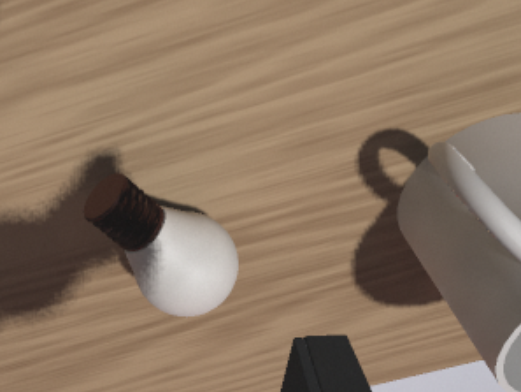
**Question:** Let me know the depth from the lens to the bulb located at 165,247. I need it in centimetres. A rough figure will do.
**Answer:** Somewhere near 24 centimetres.

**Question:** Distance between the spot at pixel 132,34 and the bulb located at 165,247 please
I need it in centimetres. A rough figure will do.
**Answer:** I'd say 9 centimetres.

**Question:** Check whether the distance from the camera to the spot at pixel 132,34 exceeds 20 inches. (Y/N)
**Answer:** N.

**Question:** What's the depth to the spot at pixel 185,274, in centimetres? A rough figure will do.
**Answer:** 25 centimetres from the camera.

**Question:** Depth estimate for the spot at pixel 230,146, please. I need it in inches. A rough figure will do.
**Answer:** 11 inches or so.

